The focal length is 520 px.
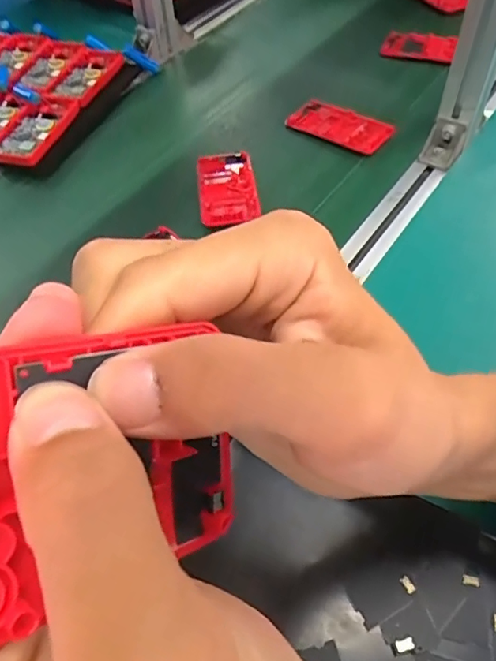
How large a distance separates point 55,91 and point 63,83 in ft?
0.066

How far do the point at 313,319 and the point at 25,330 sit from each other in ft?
0.241

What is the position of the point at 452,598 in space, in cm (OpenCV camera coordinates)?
(12.6, 16.5, 32.1)

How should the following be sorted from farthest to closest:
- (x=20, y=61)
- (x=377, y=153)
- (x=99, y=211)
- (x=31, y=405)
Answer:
(x=20, y=61)
(x=99, y=211)
(x=377, y=153)
(x=31, y=405)

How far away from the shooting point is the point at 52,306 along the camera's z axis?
0.113m

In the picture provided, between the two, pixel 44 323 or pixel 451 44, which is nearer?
pixel 44 323

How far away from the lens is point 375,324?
0.145 metres

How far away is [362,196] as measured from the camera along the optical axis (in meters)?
0.629

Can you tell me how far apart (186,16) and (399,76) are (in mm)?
575

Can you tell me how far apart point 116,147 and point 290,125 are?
235 millimetres

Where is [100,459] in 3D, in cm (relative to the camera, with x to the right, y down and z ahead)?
(-2.6, 2.3, 9.1)

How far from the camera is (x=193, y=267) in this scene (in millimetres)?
133

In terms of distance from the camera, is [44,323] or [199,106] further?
[199,106]

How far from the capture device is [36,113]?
2.113 feet

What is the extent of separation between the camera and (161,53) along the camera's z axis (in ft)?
2.506

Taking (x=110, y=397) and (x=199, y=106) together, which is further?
(x=199, y=106)

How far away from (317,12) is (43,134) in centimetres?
59.0

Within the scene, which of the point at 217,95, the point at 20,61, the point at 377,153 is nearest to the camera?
the point at 377,153

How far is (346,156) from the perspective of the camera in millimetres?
608

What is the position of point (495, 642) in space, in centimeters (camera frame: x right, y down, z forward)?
(14.8, 18.6, 31.1)

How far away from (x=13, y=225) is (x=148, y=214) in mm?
177

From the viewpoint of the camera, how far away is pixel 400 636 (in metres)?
0.309

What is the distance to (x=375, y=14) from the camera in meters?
0.893
